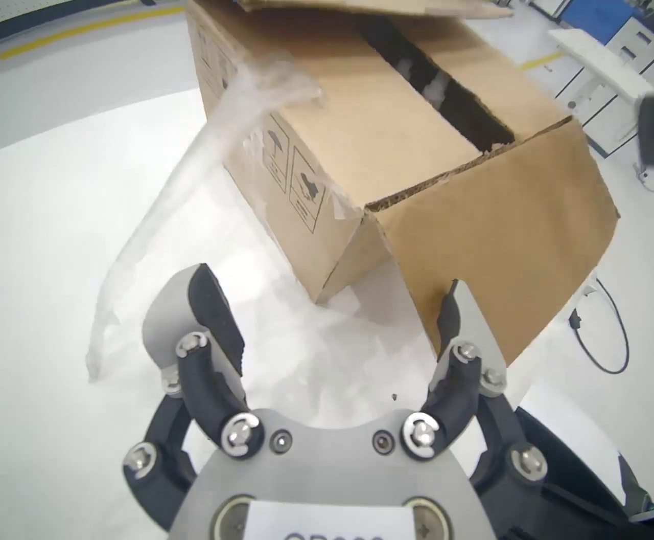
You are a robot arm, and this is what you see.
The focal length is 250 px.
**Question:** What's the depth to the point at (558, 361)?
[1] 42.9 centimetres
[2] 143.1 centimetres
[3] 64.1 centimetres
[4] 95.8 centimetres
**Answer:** 4

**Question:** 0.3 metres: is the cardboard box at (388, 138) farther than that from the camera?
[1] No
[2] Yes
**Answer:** 1

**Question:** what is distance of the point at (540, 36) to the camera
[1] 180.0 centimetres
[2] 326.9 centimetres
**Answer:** 2

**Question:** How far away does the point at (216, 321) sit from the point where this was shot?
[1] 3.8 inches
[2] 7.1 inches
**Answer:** 1

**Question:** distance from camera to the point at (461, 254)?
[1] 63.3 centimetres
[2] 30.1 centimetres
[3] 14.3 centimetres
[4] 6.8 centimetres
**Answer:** 3

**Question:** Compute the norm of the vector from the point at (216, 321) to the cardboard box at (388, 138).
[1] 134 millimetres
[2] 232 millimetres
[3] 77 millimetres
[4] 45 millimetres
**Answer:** 1

